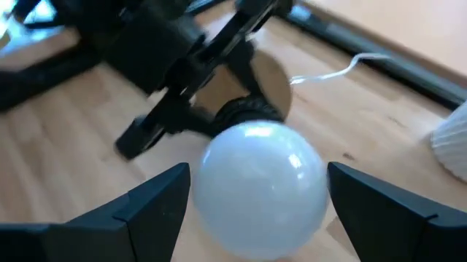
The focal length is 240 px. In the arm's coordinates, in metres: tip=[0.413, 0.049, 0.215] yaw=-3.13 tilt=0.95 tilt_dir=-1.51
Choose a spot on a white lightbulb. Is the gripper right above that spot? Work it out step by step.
White lightbulb: at (260, 190)
Spot straight below the gripper: (260, 171)
Offset right in the picture ≈ -0.001 m
Offset up in the picture ≈ -0.013 m
Picture right, in the arm's axes = (cos(yaw), sin(yaw)) = (cos(-3.13), sin(-3.13)) = (-1.000, -0.012)
Picture up, in the arm's axes = (-sin(yaw), cos(yaw)) = (0.012, -1.000)
Move = offset right × picture right + offset up × picture up = -0.001 × (-1.000, -0.012) + (-0.013) × (0.012, -1.000) = (0.001, 0.013) m
New position = tip + move = (0.413, 0.049) + (0.001, 0.013) = (0.414, 0.062) m
Distance to move = √(0.001² + 0.013²) = 0.013 m
Lined up (within 0.02 m)? 0.013 < 0.02, so yes
